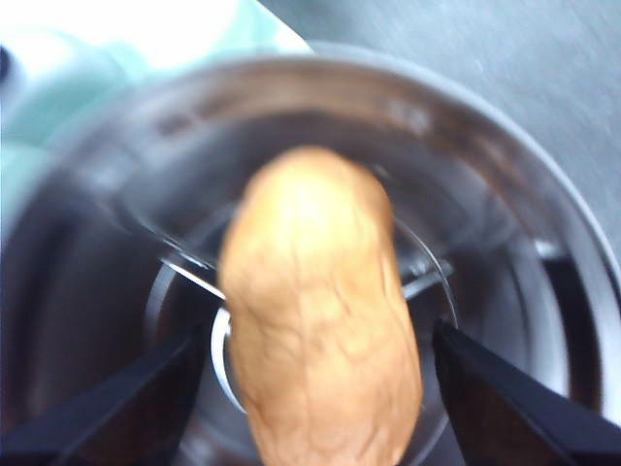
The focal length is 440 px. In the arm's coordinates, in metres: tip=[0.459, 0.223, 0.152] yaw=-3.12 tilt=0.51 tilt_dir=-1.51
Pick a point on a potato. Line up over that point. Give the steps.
Potato: pixel (316, 291)
Where the gripper would land: (321, 336)
Offset right in the picture: about -0.001 m
Offset up in the picture: about 0.012 m
Picture right, in the arm's axes = (cos(yaw), sin(yaw)) = (cos(-3.12), sin(-3.12)) = (-1.000, -0.022)
Picture up, in the arm's axes = (-sin(yaw), cos(yaw)) = (0.022, -1.000)
Move = offset right * picture right + offset up * picture up = -0.001 * (-1.000, -0.022) + 0.012 * (0.022, -1.000) = (0.001, -0.012) m
Target = tip + move = (0.459, 0.223) + (0.001, -0.012) = (0.460, 0.211) m
Distance to move = sqrt(0.001^2 + (-0.012)^2) = 0.012 m
Lined up before the move (within 0.02 m)? 0.012 < 0.02, so yes
